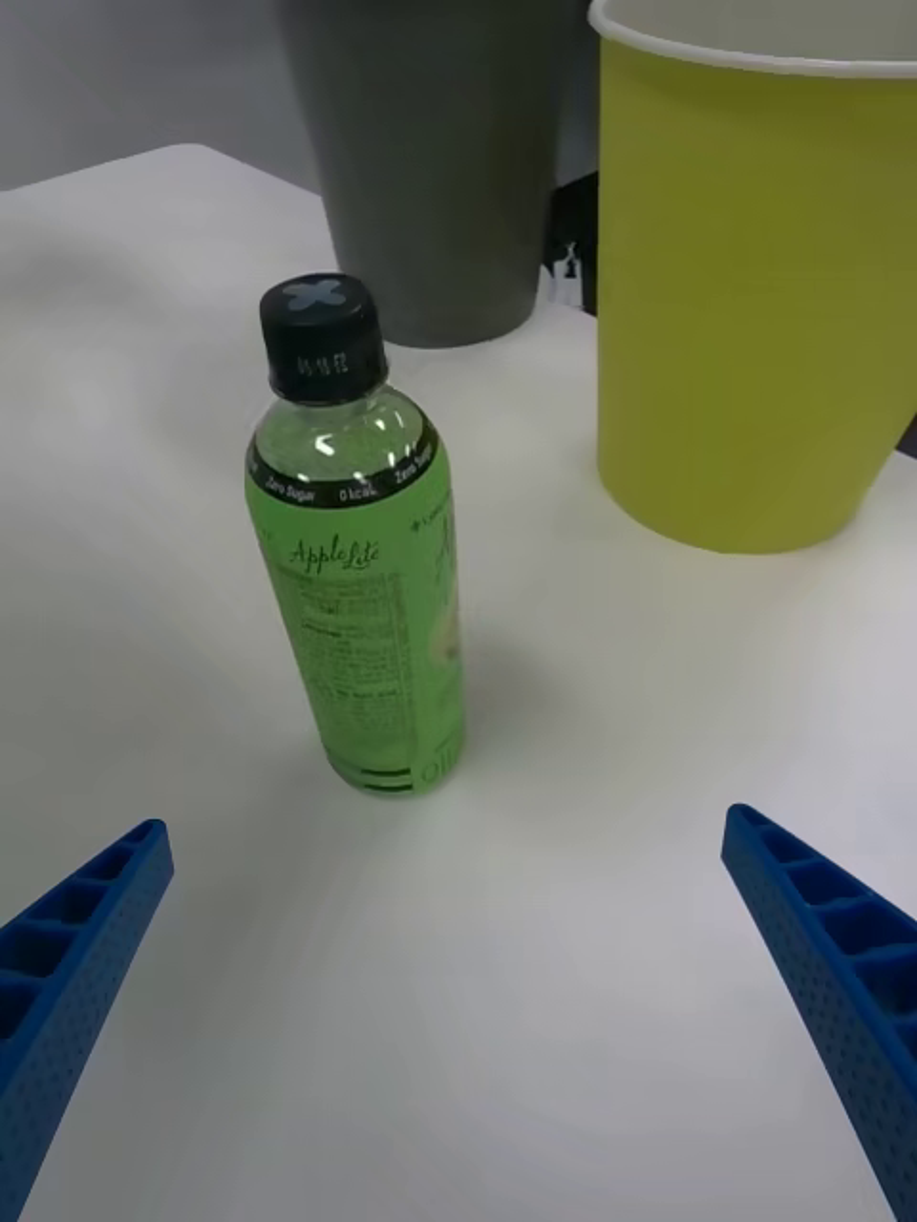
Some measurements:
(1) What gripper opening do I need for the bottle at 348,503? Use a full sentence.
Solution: To grasp the bottle at 348,503, the gripper must open about 5.9 cm.
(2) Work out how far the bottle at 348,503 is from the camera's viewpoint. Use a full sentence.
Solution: The distance between the lens and the bottle at 348,503 is 20.4 cm.
